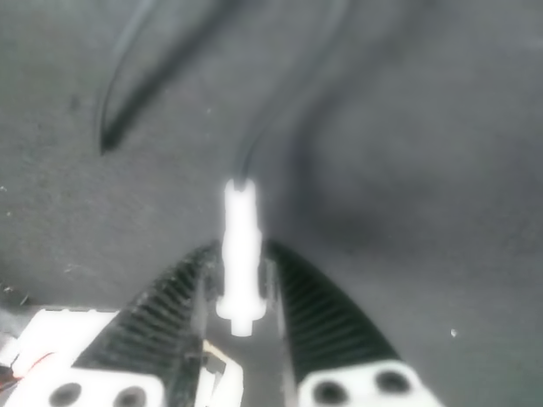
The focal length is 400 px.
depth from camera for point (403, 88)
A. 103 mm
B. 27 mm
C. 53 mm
A

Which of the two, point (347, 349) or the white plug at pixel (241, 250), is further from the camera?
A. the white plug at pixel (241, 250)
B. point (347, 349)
A

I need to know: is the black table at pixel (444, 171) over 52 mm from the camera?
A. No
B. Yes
B

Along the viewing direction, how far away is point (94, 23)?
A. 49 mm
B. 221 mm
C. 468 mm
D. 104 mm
D

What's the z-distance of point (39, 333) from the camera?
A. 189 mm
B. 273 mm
A

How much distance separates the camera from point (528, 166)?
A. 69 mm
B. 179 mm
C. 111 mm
C

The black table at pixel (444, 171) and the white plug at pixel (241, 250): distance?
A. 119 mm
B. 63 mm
B

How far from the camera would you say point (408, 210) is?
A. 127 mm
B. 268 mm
A

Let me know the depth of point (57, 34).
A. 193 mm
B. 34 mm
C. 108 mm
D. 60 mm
C

